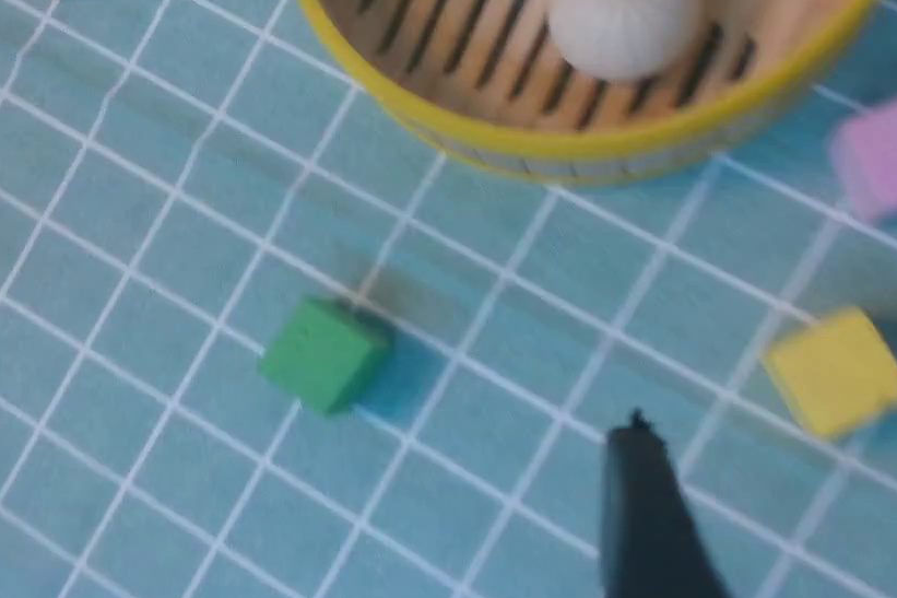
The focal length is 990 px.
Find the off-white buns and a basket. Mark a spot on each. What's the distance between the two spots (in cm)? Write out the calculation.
Off-white buns: pixel (626, 4), depth ≈ 32.4 cm
Basket: pixel (559, 141), depth ≈ 32.7 cm
Difference across the image ≈ 4.9 cm
Depth difference = 32.7 - 32.4 = 0.3 cm
Total distance = sqrt(difference across the image^2 + depth difference^2) = sqrt(4.9^2 + 0.3^2) = 4.9 cm
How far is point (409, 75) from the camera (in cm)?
37.4
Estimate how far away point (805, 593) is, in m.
0.362
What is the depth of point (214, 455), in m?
0.426
